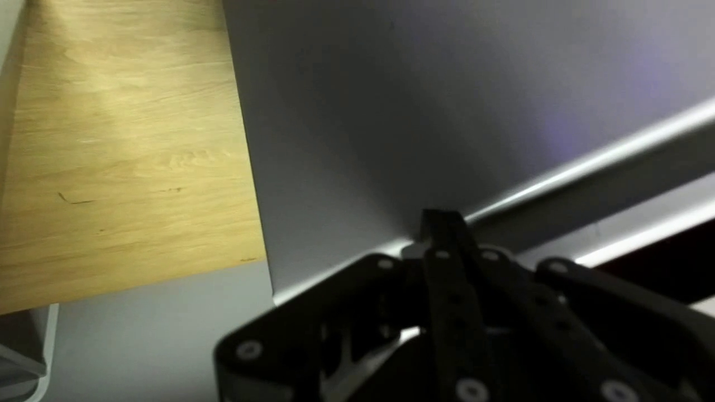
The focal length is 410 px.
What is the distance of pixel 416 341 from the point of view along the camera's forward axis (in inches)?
3.60

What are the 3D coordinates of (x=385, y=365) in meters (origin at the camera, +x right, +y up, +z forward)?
(0.006, -0.036, 0.090)

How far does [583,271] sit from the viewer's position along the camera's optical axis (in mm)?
120

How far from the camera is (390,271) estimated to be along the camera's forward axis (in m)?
0.122

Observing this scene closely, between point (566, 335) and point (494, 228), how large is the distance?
75 millimetres

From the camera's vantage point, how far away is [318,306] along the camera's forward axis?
106 mm

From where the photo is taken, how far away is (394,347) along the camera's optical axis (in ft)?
0.413

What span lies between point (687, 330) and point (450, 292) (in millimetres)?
54

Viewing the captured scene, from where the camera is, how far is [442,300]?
99 millimetres

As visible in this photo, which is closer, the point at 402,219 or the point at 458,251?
the point at 458,251

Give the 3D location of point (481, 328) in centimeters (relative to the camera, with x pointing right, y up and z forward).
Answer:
(2.6, -2.7, 8.9)

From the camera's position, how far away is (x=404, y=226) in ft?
0.556

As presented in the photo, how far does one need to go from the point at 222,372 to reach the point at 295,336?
0.059ft

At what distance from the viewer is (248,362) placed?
0.088 m
